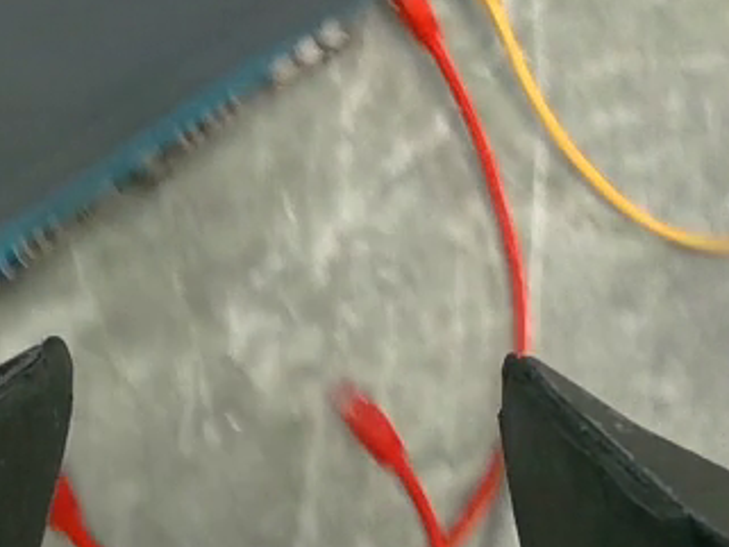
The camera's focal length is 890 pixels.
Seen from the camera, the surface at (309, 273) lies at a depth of 36.4 cm.
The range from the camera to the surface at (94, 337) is 31.7 cm.
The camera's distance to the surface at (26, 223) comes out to 27.0 cm.
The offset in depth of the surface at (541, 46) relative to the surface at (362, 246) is 7.0 cm.
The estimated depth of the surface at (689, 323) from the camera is 47.0 cm.
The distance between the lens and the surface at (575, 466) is 10.7 cm.
